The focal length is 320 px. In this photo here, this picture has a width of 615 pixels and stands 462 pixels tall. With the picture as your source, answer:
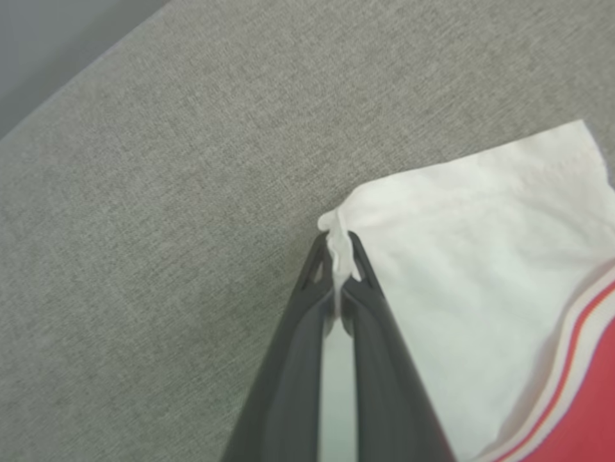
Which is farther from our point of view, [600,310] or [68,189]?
[68,189]

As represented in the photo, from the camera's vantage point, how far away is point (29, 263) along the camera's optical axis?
13.5 cm

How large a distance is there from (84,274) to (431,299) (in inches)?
5.45

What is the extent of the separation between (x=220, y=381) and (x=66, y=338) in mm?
66

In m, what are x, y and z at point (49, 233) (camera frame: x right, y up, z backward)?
(-0.109, -0.001, -0.134)

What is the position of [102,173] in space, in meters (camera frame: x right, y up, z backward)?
(-0.086, 0.024, -0.133)

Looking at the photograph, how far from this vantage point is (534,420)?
0.354ft

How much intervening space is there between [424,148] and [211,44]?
0.329ft

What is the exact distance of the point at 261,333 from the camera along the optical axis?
12.2 centimetres

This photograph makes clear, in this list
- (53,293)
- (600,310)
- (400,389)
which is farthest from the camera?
(53,293)

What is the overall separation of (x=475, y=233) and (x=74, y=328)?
16.3 centimetres

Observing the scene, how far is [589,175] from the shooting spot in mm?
108

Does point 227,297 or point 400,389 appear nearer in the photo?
point 400,389

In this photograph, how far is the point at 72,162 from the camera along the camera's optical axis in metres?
0.14

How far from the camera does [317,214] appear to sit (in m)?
0.12

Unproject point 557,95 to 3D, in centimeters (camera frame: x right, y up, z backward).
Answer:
(9.8, 5.3, -11.3)

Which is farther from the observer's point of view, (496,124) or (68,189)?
(68,189)

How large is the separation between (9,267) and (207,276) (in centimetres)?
9.0

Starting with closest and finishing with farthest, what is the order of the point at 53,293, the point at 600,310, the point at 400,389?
the point at 400,389 → the point at 600,310 → the point at 53,293

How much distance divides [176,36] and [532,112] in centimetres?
15.3

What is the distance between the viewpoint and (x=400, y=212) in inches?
4.63

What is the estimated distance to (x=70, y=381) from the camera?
13.0cm

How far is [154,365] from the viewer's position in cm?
12.6
